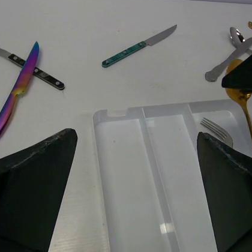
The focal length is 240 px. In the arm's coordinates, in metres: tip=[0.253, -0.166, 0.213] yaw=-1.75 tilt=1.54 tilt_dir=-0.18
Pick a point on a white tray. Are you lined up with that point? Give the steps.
White tray: pixel (120, 167)
Where the gripper would land if lowered straight down: (107, 213)
Error right in the picture ≈ 0.014 m
Error up in the picture ≈ 0.065 m
Picture right, in the arm's axes = (cos(yaw), sin(yaw)) = (cos(-1.75), sin(-1.75)) = (-0.178, -0.984)
Picture up, in the arm's axes = (-sin(yaw), cos(yaw)) = (0.984, -0.178)
Move = error right × picture right + error up × picture up = 0.014 × (-0.178, -0.984) + 0.065 × (0.984, -0.178) = (0.061, -0.025) m
Goal = tip + move = (0.253, -0.166) + (0.061, -0.025) = (0.314, -0.191) m
Length of the move = √(0.061² + (-0.025)²) = 0.066 m
Lined up (within 0.02 m)? 0.066 ≥ 0.02, so no
